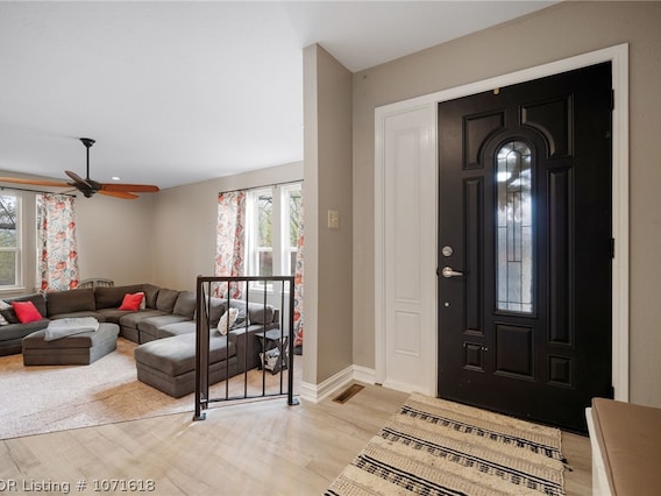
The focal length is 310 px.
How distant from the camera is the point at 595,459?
46.3 inches

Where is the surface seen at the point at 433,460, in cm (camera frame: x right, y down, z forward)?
(51, 106, 155)

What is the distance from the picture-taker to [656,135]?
5.43ft

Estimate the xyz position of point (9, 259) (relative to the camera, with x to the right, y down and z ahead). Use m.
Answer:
(-5.48, 0.19, 5.05)

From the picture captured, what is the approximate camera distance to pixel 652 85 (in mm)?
1663

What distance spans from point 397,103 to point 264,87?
3.88 feet

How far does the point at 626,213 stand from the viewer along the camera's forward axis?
5.58ft

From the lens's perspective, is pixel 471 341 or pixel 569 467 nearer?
pixel 569 467

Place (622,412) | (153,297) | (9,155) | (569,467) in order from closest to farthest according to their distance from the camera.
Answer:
(622,412)
(569,467)
(9,155)
(153,297)

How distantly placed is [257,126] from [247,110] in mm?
409

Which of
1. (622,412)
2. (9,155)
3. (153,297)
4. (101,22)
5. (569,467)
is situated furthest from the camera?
(153,297)

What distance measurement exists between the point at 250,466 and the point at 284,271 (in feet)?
12.3

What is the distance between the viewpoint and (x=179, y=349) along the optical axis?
3.37m

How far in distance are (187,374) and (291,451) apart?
209 centimetres

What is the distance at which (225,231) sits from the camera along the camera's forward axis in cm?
572

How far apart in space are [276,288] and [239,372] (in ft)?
5.24

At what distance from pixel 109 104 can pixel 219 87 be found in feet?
3.72

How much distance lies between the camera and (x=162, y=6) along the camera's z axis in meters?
1.75

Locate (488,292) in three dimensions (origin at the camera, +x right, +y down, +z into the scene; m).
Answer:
(1.04, 0.29, 2.06)

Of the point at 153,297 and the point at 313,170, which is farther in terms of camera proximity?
the point at 153,297

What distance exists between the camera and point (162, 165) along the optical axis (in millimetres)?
5065

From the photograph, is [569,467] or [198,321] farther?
[198,321]

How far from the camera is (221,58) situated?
2.26m
